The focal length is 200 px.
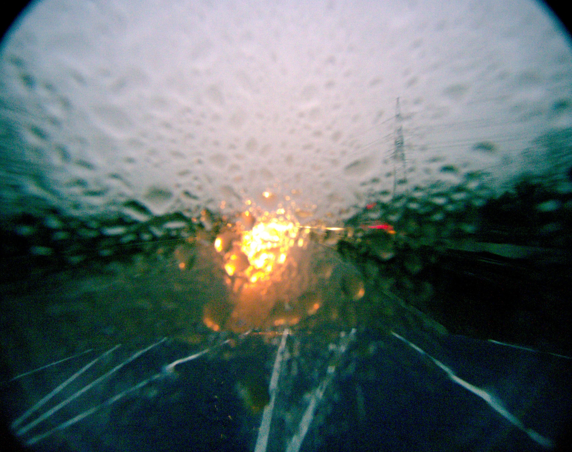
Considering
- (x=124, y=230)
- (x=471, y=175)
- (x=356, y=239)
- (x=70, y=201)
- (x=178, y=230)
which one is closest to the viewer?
(x=356, y=239)

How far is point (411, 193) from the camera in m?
57.3

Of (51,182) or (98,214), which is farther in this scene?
(98,214)

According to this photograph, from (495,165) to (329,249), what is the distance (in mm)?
47388

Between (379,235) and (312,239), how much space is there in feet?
43.8

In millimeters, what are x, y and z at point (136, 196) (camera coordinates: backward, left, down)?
(-36103, 27118, -5629)

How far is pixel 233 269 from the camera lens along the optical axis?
8.12 metres

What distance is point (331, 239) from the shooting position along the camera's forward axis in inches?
682

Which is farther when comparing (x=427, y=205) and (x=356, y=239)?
(x=427, y=205)

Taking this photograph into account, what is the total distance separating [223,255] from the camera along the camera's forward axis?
11928 mm

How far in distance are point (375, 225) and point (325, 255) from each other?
17005mm

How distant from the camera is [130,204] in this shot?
36025 mm

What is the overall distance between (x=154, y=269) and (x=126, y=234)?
27.7 meters

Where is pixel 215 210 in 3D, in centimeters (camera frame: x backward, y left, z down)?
(-4829, 1712, -419)

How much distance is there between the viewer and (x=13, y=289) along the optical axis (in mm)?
6475

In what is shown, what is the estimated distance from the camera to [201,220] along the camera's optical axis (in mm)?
42379

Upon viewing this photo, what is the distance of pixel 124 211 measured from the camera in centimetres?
3493

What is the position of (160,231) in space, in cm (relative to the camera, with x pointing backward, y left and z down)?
(-3383, 2137, 55)

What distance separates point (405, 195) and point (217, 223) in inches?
1998

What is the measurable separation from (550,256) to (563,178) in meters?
1.98

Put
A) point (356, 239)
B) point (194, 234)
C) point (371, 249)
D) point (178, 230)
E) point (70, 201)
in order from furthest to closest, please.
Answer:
1. point (194, 234)
2. point (178, 230)
3. point (70, 201)
4. point (356, 239)
5. point (371, 249)

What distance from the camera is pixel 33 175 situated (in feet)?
47.4

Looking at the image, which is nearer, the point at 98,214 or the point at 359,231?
the point at 359,231
